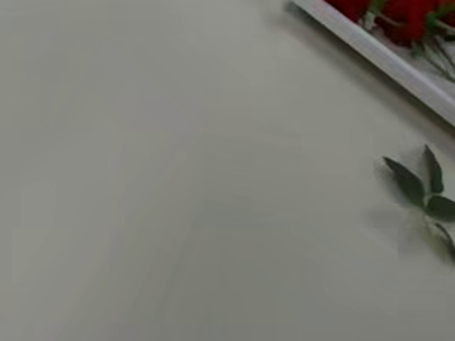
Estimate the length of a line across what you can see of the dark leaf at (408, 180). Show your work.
Physical size ≈ 5.0 cm
Edges: (398, 162), (422, 206)
Size in the image = √((422 − 398)² + (206 − 162)²) = 50 px
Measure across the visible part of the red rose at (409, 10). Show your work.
Physical size ≈ 4.9 cm
Edges: (387, 1), (424, 16)
Size in the image = √((424 − 387)² + (16 − 1)²) = 40 px
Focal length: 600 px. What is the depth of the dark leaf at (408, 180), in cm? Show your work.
Depth = focal length × physical size ÷ size in the image = 600 × 5.0 ÷ 50 = 60.0 cm
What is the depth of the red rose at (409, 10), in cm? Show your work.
Depth = focal length × physical size ÷ size in the image = 600 × 4.9 ÷ 40 = 73.5 cm
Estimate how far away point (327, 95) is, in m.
0.668
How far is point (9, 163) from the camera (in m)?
0.462
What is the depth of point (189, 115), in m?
0.568
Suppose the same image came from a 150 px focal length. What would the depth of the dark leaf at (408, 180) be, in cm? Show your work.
Depth = focal length × physical size ÷ size in the image = 150 × 5.0 ÷ 50 = 15.0 cm
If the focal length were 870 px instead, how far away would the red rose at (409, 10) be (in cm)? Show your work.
Depth = focal length × physical size ÷ size in the image = 870 × 4.9 ÷ 40 = 106.6 cm
